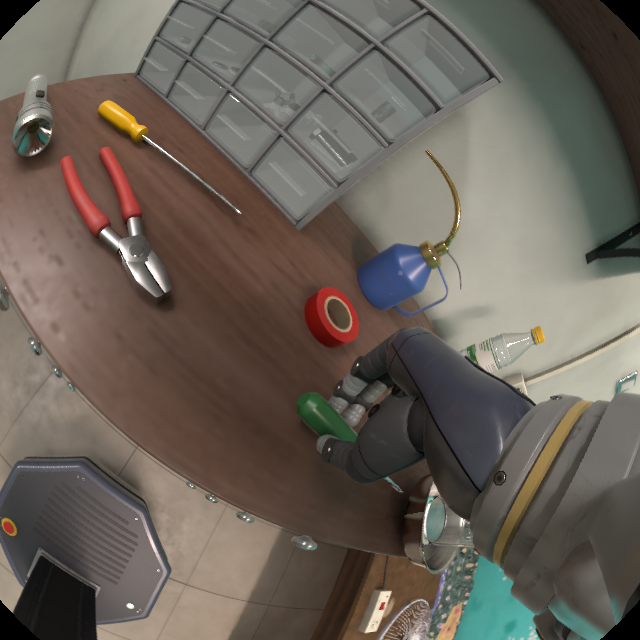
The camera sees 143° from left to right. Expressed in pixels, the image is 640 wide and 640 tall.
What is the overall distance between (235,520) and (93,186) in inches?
42.91

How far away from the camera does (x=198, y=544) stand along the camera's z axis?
60.2 cm

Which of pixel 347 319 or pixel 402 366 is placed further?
pixel 347 319

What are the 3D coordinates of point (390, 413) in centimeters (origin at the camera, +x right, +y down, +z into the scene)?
(2.8, 3.7, 9.4)

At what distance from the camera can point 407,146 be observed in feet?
1.094

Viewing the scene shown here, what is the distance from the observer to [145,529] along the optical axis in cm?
38.3

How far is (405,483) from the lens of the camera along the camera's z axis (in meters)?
0.260

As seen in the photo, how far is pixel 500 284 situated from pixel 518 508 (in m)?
0.509

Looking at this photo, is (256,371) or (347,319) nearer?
(256,371)

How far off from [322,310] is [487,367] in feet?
1.155

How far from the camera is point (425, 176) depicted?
35.6 cm

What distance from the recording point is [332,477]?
198 millimetres

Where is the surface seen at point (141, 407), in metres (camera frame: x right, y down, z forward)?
(-0.108, 0.053, 0.123)

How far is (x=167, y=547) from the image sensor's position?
0.524 meters

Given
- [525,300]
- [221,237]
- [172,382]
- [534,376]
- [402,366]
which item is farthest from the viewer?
[534,376]

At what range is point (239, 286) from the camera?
213mm

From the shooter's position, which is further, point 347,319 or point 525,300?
point 525,300

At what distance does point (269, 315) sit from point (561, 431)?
0.216m

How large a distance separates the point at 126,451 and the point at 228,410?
2.713ft

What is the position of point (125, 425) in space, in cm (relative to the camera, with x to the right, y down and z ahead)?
(-11.5, 6.2, 11.1)

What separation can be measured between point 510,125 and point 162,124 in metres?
0.501

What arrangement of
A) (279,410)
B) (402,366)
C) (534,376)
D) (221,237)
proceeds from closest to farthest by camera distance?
(402,366)
(279,410)
(221,237)
(534,376)

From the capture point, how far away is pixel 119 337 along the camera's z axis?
0.421ft
